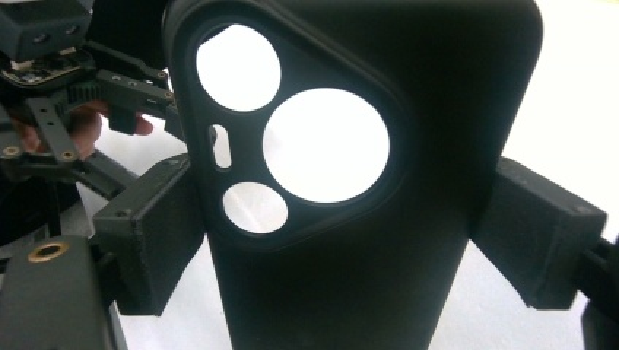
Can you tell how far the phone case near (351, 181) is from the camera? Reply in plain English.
I'd estimate 256 mm.
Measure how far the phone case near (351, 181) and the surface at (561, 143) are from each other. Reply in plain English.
Roughly 151 mm.
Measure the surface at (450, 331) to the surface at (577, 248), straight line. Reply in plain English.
About 135 mm apart.
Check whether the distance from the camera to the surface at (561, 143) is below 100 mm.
no
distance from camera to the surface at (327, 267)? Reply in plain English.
It's roughly 89 mm from the lens.
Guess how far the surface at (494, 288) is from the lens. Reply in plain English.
About 184 mm.
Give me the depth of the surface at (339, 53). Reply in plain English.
The surface at (339, 53) sits about 68 mm away.
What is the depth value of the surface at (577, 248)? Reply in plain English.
Estimated at 66 mm.
